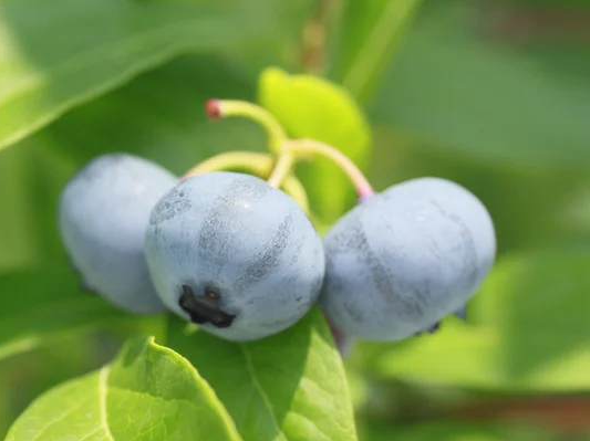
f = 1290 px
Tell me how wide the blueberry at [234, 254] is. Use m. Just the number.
0.015

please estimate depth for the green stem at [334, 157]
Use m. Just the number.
0.117

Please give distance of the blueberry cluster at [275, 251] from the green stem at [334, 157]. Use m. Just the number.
0.018

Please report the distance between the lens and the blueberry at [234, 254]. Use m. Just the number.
0.101

